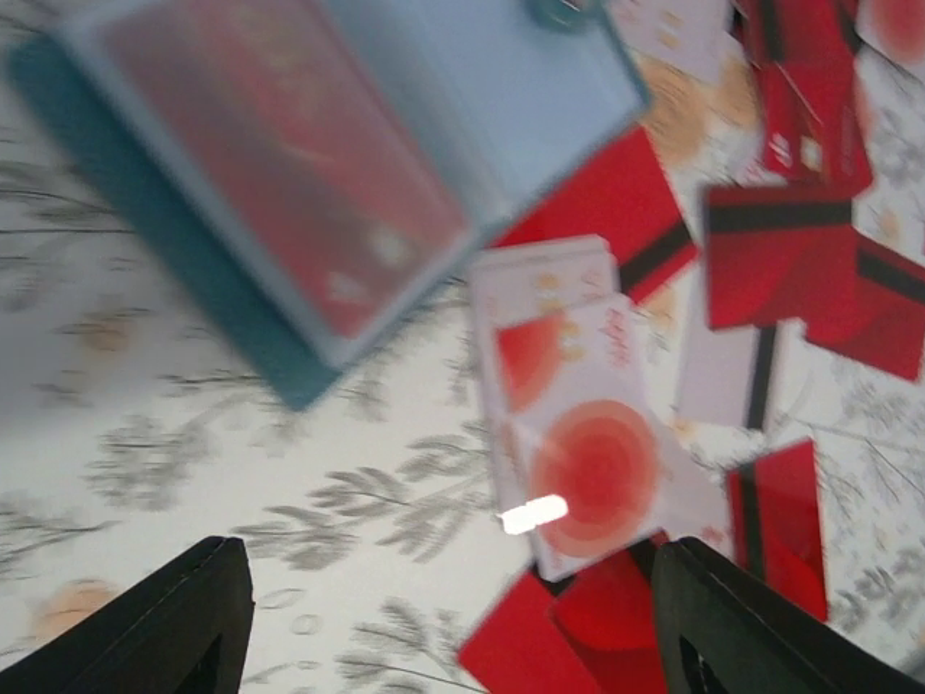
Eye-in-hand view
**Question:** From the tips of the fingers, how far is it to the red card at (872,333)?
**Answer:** The gap from the gripper tips to the red card at (872,333) is around 26.3 cm.

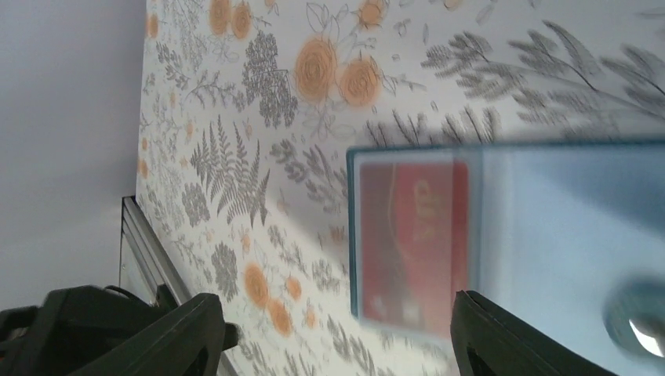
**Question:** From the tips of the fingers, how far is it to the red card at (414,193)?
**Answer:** The gap from the gripper tips to the red card at (414,193) is around 8.4 cm.

